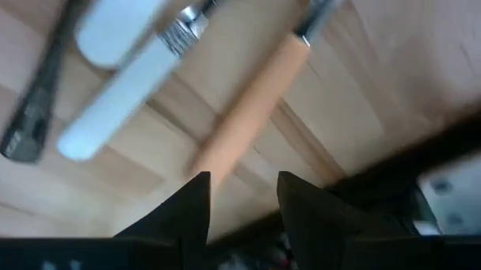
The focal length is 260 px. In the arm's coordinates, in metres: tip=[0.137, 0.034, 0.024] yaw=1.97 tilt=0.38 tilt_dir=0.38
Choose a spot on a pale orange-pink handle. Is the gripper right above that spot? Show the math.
Pale orange-pink handle: pixel (235, 135)
Going straight down, the gripper lands at: (247, 128)
Offset right in the image ≈ -0.006 m
Offset up in the image ≈ -0.004 m
Image right, in the arm's axes = (cos(yaw), sin(yaw)) = (cos(1.97), sin(1.97)) = (-0.389, 0.921)
Image up, in the arm's axes = (-sin(yaw), cos(yaw)) = (-0.921, -0.389)
Move = offset right × image right + offset up × image up = -0.006 × (-0.389, 0.921) + (-0.004) × (-0.921, -0.389) = (0.006, -0.004) m
Target = tip + move = (0.137, 0.034) + (0.006, -0.004) = (0.143, 0.030) m
Length of the move = √(0.006² + (-0.004)²) = 0.007 m
Lined up (within 0.02 m)? 0.007 < 0.02, so yes
